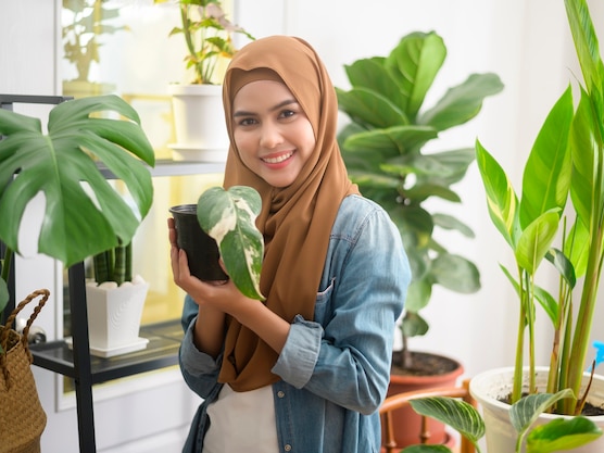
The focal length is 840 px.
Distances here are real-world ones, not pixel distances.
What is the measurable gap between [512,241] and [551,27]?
148 cm

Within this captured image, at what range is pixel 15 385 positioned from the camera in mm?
1315

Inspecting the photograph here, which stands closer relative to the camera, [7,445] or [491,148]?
[7,445]

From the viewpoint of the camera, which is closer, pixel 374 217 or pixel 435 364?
pixel 374 217

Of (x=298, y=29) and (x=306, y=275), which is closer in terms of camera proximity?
(x=306, y=275)

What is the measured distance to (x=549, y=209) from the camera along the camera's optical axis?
1.53 metres

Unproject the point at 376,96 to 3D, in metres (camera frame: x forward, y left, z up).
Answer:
(2.18, -0.19, 0.34)

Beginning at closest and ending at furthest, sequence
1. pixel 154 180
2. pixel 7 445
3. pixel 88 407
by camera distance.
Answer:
pixel 7 445 → pixel 88 407 → pixel 154 180

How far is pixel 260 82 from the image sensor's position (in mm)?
1320

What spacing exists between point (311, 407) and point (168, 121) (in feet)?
3.17

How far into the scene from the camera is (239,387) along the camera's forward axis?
1.32 meters

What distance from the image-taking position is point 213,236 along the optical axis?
1.07 m

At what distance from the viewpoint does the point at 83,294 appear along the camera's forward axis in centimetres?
158

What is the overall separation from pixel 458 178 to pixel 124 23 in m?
0.99

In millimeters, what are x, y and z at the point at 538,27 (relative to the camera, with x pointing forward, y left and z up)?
(2775, -778, 655)

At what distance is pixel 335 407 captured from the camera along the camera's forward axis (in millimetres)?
1340

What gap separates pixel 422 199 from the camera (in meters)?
2.34

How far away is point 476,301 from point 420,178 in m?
0.72

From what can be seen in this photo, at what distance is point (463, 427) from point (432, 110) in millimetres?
1254

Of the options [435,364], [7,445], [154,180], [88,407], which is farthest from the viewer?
[435,364]

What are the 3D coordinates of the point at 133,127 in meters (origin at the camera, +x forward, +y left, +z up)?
(1.18, 0.24, 0.14)

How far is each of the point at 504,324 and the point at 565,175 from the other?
5.20 feet

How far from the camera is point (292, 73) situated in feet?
4.32
